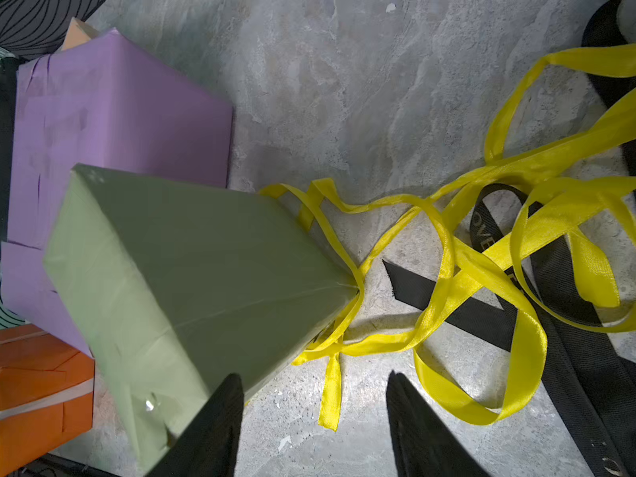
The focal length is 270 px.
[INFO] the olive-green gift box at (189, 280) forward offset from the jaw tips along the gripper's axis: 44 mm
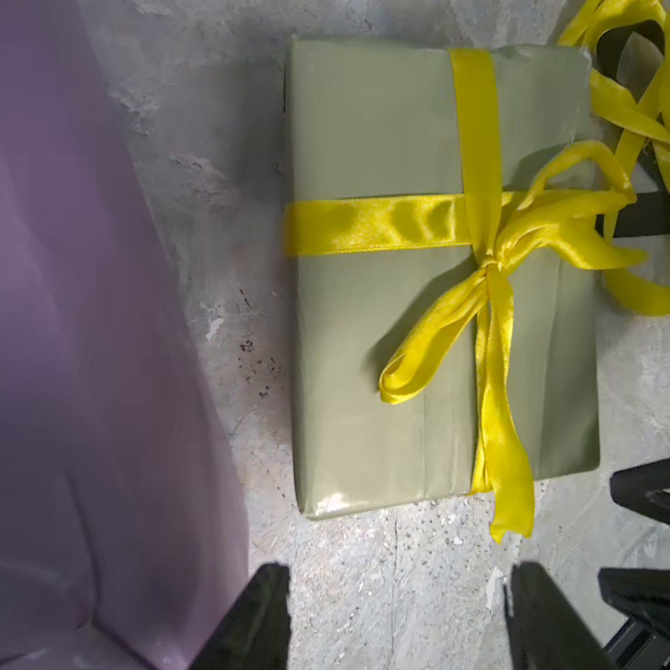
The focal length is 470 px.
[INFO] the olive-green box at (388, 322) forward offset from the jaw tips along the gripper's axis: 106 mm
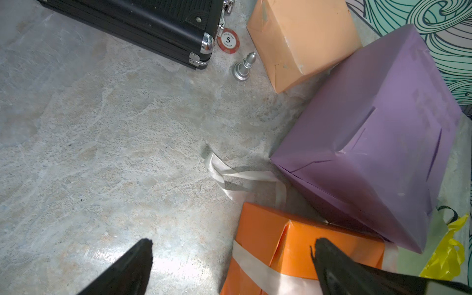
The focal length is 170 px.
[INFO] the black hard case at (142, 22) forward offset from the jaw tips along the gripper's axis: 162 mm
